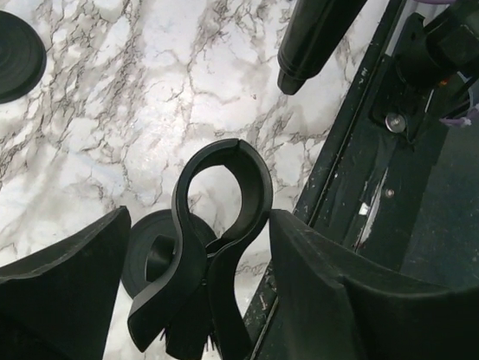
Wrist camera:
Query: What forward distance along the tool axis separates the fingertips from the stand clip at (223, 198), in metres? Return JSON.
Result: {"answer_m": 0.152}
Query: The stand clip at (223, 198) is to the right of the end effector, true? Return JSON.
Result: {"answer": true}
